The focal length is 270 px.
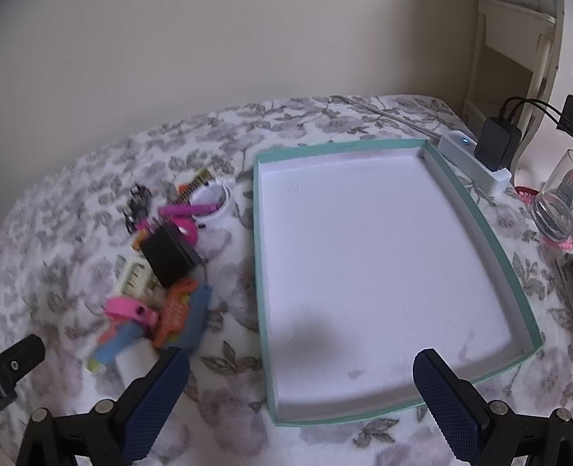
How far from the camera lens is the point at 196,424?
0.549 feet

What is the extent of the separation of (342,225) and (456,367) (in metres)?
0.173

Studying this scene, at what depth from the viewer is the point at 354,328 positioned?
0.202m

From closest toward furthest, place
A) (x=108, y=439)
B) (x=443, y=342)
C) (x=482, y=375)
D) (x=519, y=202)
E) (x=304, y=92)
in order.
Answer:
1. (x=108, y=439)
2. (x=482, y=375)
3. (x=443, y=342)
4. (x=519, y=202)
5. (x=304, y=92)

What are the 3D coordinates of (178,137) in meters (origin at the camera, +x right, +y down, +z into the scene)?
(-0.205, -0.186, 0.466)

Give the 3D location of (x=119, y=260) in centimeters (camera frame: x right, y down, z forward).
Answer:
(-21.0, 2.7, 29.2)

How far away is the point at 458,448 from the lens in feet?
0.166

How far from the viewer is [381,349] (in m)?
0.187

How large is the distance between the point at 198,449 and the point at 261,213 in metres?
0.235

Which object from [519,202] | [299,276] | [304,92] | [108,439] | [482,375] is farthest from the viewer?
[304,92]

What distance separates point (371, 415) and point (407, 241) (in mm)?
166

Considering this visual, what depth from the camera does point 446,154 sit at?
333mm

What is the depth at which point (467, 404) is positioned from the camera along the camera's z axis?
5.5cm

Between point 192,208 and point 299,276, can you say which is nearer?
point 299,276

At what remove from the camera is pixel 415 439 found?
0.138 m

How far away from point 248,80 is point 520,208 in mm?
525

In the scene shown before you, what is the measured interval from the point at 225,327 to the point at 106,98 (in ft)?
2.009

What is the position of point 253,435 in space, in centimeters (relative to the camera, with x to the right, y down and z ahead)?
(-2.7, 14.9, 15.9)

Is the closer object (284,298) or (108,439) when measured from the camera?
(108,439)

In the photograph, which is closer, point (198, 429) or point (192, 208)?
point (198, 429)

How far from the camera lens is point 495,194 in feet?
0.918

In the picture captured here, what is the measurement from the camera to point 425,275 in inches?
8.75

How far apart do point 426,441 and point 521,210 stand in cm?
31.0
